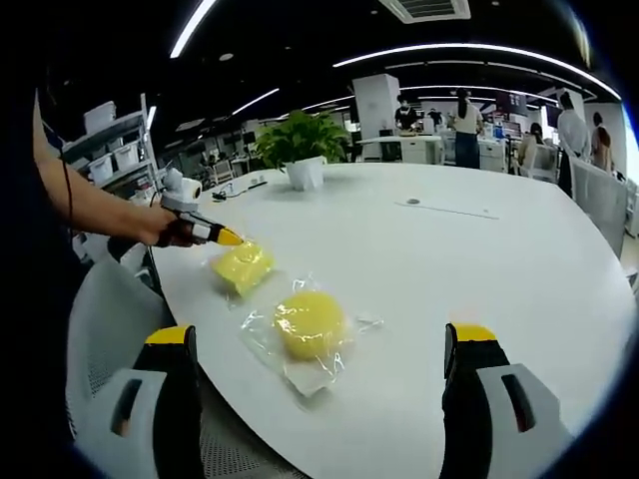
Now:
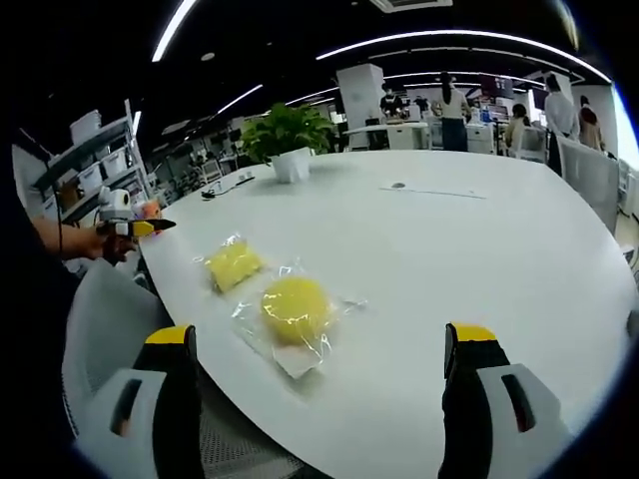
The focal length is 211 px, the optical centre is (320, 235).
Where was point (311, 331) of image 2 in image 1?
[324, 349]
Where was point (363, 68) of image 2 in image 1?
[379, 78]
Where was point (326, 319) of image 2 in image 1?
[341, 338]
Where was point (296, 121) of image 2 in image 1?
[313, 129]
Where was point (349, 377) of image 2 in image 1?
[361, 396]
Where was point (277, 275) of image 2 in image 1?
[290, 288]
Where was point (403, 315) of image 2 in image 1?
[417, 337]
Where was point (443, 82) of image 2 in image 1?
[459, 97]
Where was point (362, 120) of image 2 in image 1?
[376, 130]
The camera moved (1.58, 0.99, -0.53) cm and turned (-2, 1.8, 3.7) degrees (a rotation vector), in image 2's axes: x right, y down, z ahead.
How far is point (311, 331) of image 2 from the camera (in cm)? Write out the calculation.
Same point in image 1: (324, 349)
Lens distortion: too large to triangulate
Depth ≈ 20.2 cm
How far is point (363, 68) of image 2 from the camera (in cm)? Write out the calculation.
Same point in image 1: (379, 78)
Lens distortion: too large to triangulate
Depth ≈ 354.3 cm
